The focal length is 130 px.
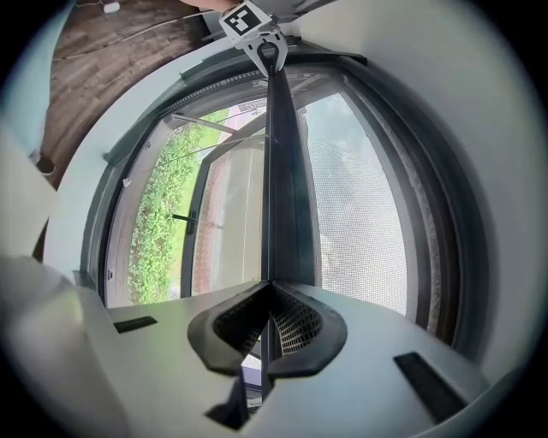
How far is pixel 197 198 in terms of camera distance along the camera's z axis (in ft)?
2.034

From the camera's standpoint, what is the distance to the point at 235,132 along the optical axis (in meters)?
0.530

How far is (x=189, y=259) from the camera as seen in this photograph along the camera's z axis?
534mm

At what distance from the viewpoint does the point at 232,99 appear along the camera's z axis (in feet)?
1.266

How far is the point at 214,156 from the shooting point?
0.651m

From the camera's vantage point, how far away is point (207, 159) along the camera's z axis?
0.673 m

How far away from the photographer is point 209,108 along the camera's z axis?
1.342 ft

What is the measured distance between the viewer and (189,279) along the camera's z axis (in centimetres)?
51.0

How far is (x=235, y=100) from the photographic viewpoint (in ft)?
1.298
